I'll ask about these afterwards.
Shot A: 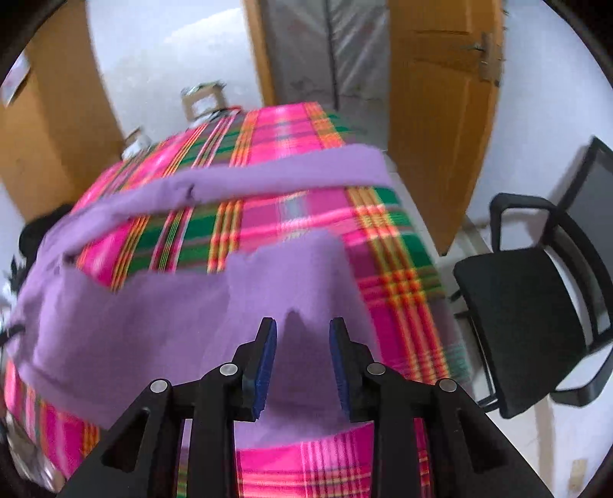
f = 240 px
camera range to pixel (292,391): 122 millimetres.
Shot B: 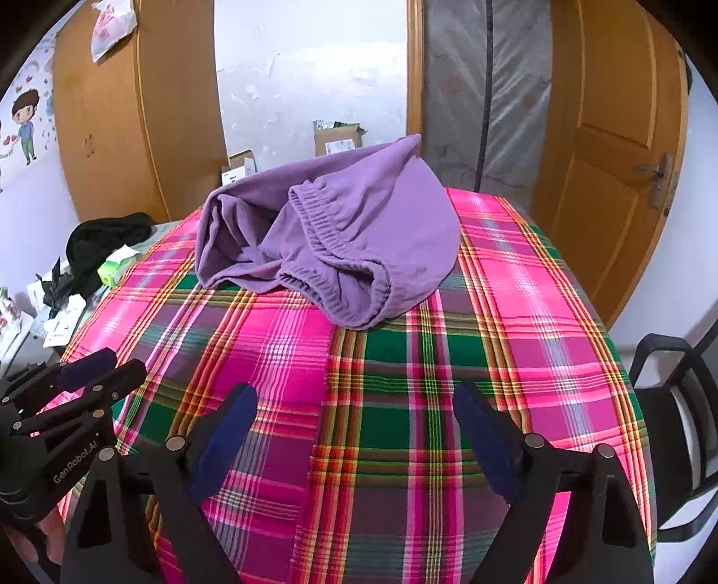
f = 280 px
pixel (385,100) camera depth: 987 millimetres.
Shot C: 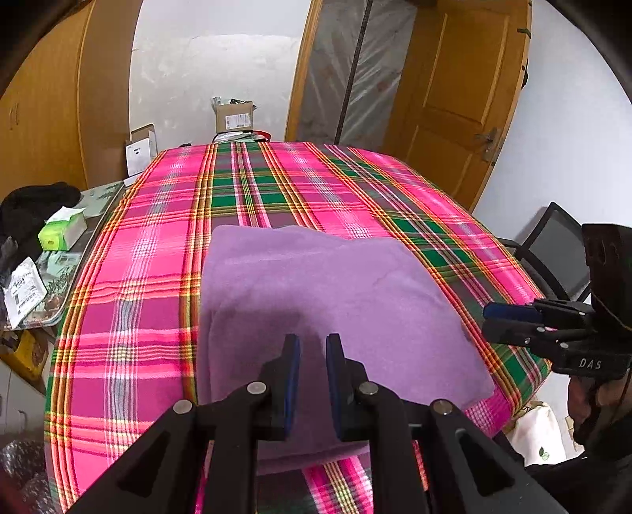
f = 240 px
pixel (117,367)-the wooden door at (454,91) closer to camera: Pixel (117,367).
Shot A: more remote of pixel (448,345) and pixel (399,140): Pixel (399,140).
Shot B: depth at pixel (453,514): 141 millimetres.
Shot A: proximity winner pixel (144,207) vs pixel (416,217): Pixel (144,207).
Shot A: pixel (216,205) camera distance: 261 millimetres.
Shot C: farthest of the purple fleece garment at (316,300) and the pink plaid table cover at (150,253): The pink plaid table cover.
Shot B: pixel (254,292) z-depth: 313 millimetres.
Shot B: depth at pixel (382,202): 311 millimetres.
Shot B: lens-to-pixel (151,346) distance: 251 millimetres.
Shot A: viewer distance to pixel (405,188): 1375 millimetres.
